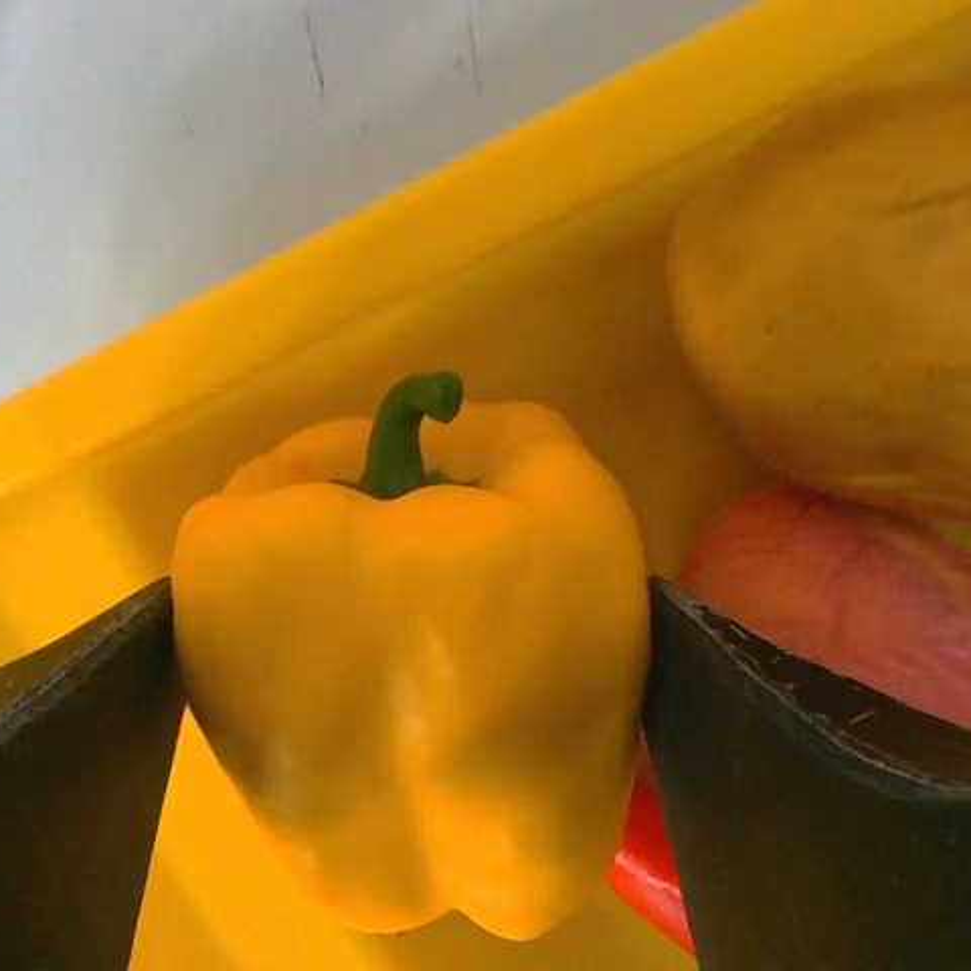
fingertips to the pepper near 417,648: 3.8 centimeters
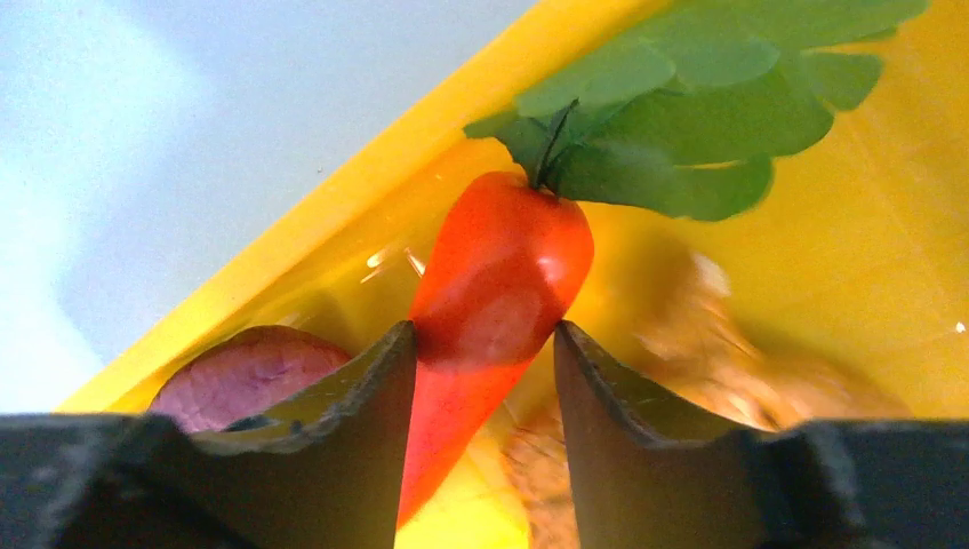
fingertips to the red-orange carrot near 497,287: 2.6 centimeters
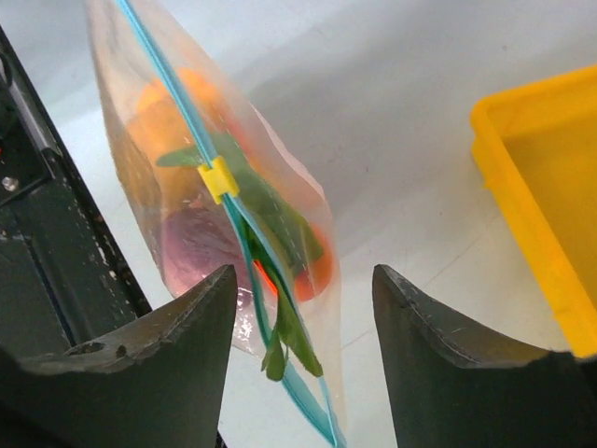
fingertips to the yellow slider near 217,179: 4.6 centimeters
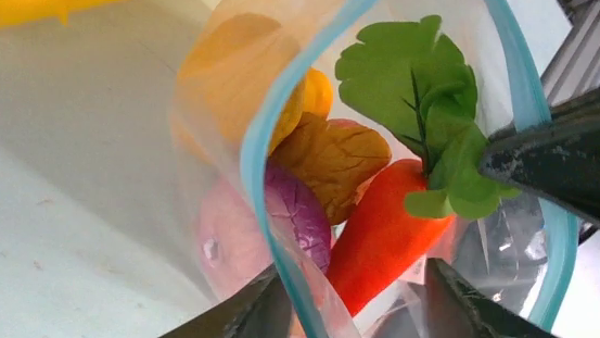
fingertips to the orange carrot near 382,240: 5.7 centimeters
